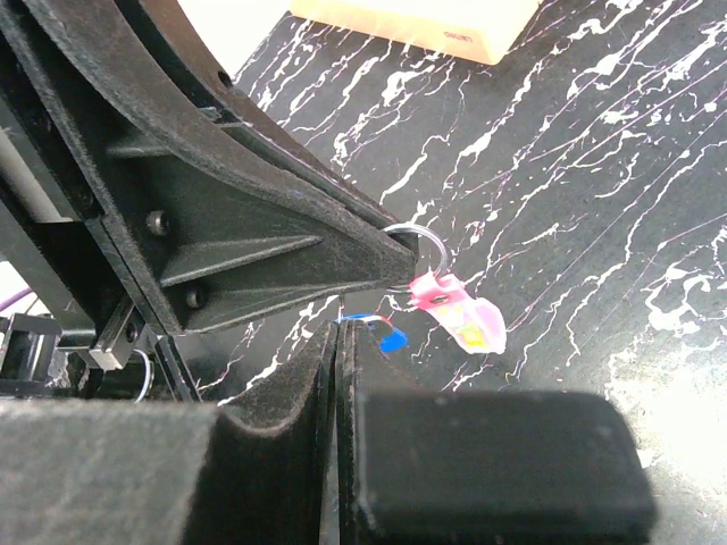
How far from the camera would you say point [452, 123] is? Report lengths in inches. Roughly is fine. About 15 inches
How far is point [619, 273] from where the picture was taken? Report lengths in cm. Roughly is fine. About 28 centimeters
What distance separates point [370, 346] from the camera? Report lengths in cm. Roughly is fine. About 11 centimeters
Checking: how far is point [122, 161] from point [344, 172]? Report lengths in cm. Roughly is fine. About 34 centimeters
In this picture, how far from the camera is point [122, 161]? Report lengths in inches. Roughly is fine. About 4 inches
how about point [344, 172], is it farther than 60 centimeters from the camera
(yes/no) No
